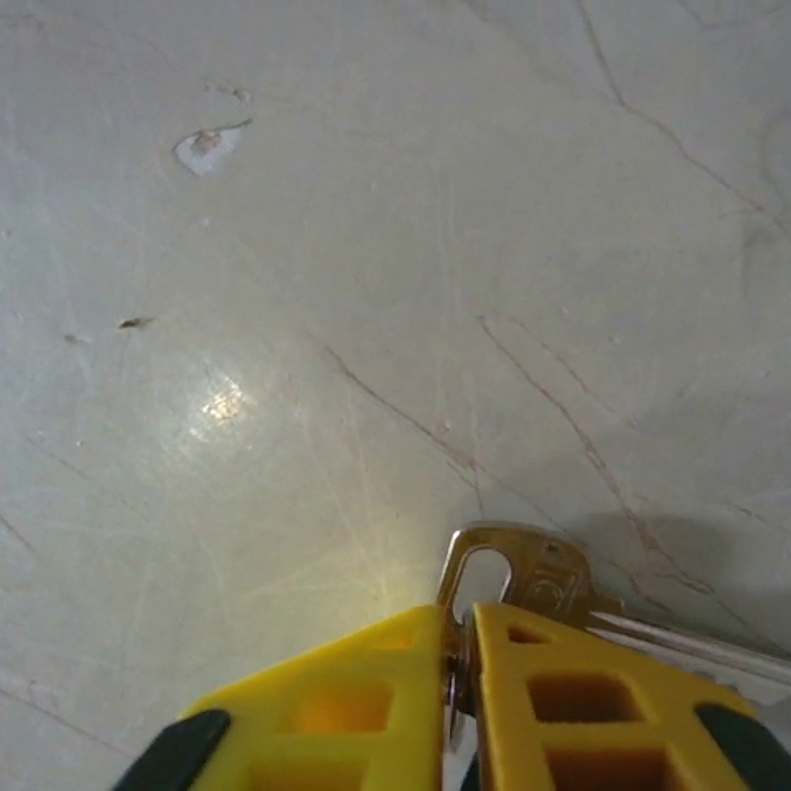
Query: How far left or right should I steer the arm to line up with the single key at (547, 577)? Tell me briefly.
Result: About 1.2 cm to the right, I think.
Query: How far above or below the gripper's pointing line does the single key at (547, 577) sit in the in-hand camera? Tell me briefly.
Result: I'd say 0.9 cm up.
